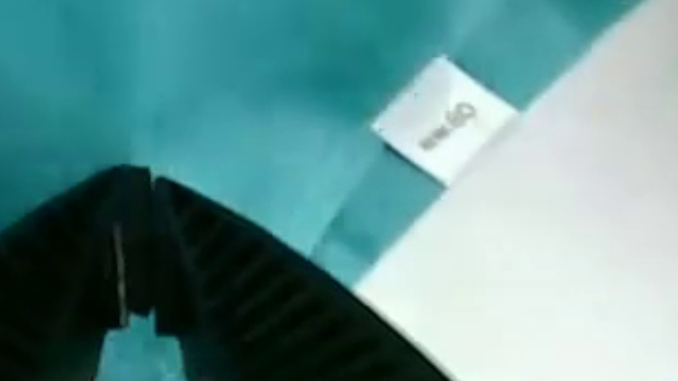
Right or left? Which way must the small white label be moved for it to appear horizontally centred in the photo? Left
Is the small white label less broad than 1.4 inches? Yes
